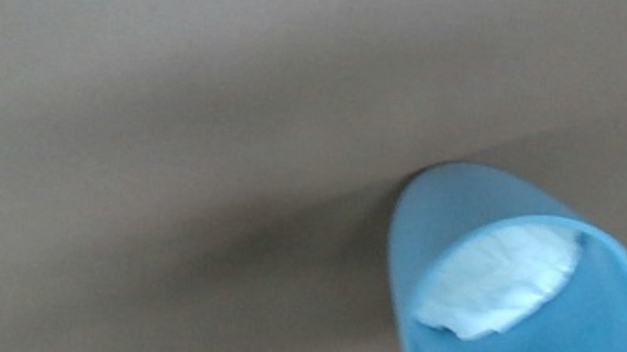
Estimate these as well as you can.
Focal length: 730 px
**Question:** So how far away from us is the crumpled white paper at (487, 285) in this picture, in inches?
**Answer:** Roughly 11.2 inches.

